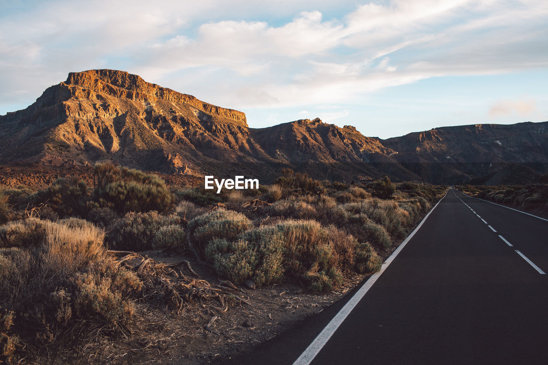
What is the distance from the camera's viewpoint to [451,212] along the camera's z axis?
2208 cm

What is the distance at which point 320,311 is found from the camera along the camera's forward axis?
4.40m

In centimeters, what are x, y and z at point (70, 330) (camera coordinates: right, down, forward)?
(-206, 150, 316)

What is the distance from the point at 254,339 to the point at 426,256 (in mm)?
5933

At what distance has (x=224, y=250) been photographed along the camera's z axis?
5.82m

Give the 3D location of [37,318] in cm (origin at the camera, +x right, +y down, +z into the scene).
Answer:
(-232, 134, 306)

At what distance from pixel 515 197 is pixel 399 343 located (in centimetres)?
3279

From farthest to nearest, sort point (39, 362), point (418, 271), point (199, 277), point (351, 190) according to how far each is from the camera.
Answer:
1. point (351, 190)
2. point (418, 271)
3. point (199, 277)
4. point (39, 362)

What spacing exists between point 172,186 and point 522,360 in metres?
21.4

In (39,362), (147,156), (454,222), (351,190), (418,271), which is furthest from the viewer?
(147,156)

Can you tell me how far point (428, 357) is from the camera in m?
3.14

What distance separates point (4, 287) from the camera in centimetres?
328

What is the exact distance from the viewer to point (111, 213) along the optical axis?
358 inches

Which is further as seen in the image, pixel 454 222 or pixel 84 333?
pixel 454 222

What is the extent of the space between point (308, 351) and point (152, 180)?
10.5 metres

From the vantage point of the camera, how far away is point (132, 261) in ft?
17.2

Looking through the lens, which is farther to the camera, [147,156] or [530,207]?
[147,156]

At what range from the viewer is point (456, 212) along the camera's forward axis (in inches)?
842

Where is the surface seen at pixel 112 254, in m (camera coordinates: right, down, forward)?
(-2.69, 1.21, 5.19)

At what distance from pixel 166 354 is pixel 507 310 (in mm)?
4499

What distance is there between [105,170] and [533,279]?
42.5 feet

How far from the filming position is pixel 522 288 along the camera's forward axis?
5.30 m
